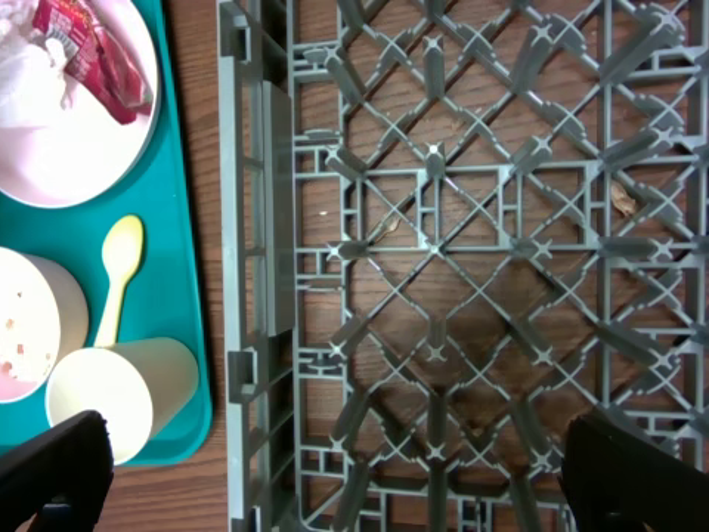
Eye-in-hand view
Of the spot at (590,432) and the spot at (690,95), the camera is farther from the spot at (690,95).
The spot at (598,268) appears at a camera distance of 12.2 in.
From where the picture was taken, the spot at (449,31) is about 12.4 in away.
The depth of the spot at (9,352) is 15.1 in.
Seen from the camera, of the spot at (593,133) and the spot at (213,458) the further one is the spot at (213,458).
